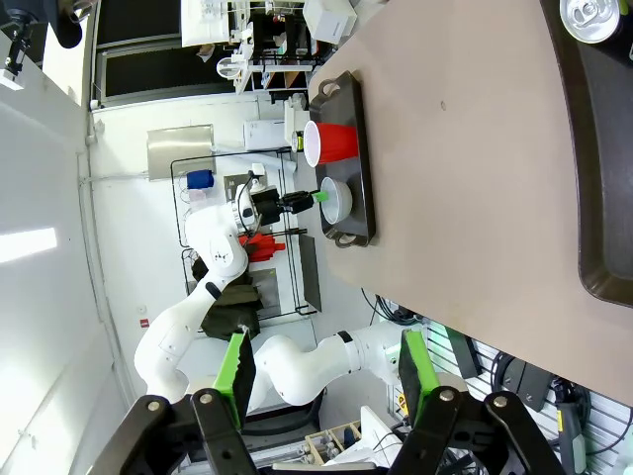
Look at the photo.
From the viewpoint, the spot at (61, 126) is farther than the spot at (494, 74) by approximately 2.28 meters.
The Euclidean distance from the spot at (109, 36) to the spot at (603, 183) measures 4.60 meters.
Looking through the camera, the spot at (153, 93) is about 3.43 meters away.
